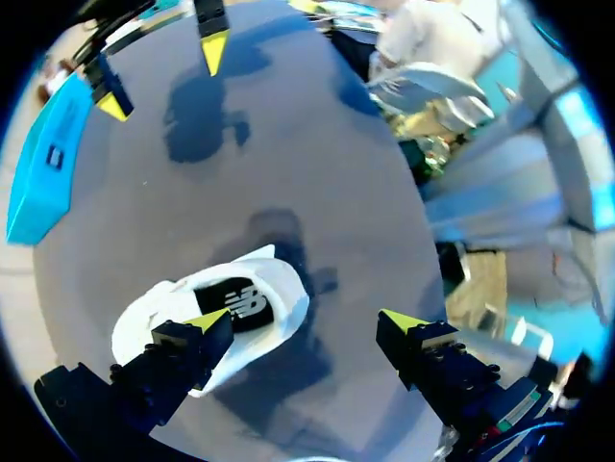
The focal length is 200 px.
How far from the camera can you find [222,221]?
0.781ft

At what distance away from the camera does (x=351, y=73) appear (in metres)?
0.30

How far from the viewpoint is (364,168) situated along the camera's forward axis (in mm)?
275

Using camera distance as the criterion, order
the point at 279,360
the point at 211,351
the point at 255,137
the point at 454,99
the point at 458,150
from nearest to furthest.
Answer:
the point at 211,351 < the point at 279,360 < the point at 255,137 < the point at 458,150 < the point at 454,99

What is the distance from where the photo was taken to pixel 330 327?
0.24 m

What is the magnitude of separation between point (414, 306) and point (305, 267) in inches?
7.04

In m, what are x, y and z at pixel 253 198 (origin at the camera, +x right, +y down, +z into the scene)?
(-0.066, -0.046, 0.247)

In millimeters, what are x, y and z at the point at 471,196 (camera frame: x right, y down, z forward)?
(445, -105, 406)

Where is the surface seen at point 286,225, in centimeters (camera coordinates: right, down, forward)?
(-2.4, -1.2, 24.9)

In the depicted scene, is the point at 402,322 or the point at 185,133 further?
the point at 185,133

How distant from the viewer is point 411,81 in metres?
0.51

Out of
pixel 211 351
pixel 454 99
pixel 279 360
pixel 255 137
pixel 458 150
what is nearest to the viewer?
pixel 211 351

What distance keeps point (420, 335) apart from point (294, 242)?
0.20m

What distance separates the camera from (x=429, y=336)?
0.06 metres

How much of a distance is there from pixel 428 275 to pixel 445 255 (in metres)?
0.66

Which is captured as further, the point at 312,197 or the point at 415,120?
the point at 415,120

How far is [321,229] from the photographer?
0.26 metres

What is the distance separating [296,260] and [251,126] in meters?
0.20

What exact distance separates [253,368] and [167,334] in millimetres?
209

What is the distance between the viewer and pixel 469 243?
1.751 feet

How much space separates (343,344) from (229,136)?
0.33 m

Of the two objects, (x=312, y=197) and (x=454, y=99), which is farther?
(x=454, y=99)

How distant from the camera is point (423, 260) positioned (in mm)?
272
